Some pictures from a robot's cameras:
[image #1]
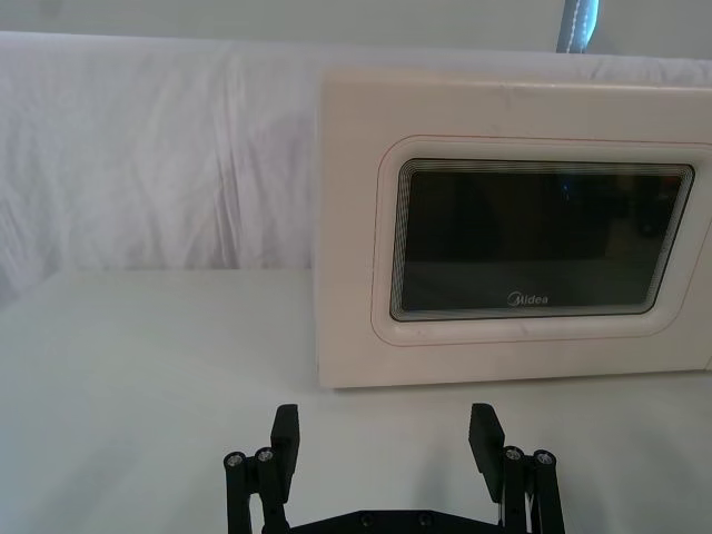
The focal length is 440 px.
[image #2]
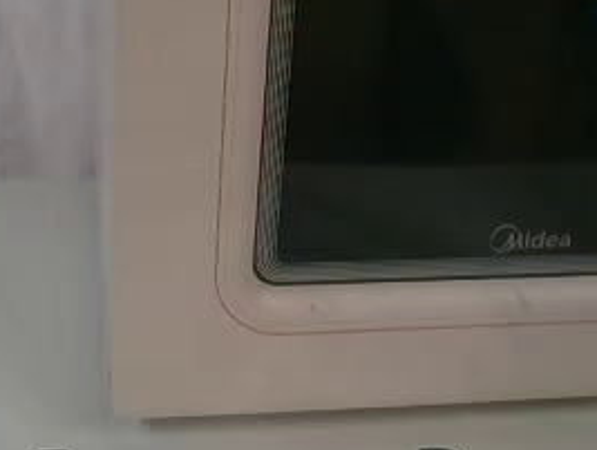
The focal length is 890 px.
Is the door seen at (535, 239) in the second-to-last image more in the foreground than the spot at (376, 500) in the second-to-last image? No
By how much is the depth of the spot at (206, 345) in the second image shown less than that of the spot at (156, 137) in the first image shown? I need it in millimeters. 268 millimetres
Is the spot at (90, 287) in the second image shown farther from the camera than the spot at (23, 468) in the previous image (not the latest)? Yes
